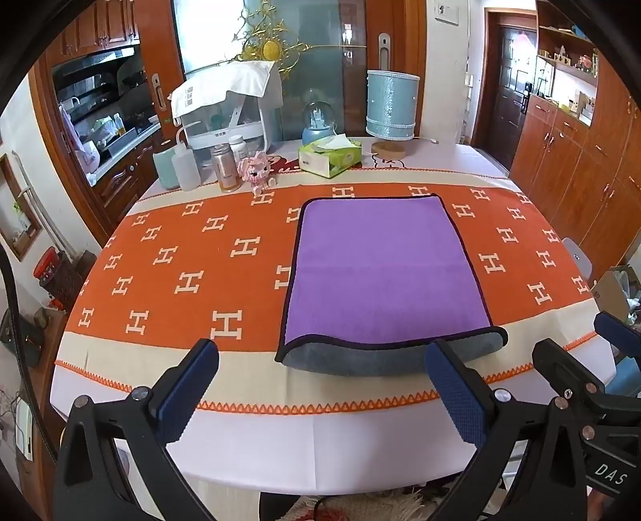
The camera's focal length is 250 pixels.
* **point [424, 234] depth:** 40 cm
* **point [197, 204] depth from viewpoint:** 52 cm
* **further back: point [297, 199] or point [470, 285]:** point [297, 199]
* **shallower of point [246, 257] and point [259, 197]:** point [246, 257]
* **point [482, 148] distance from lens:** 251 cm
